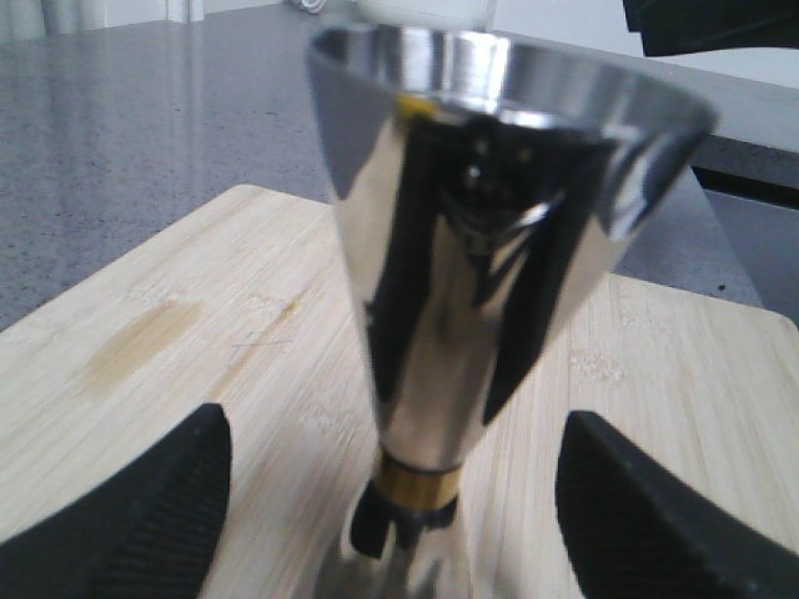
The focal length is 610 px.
From the end effector fingertips to the jigger at (475, 250) it is 66mm.
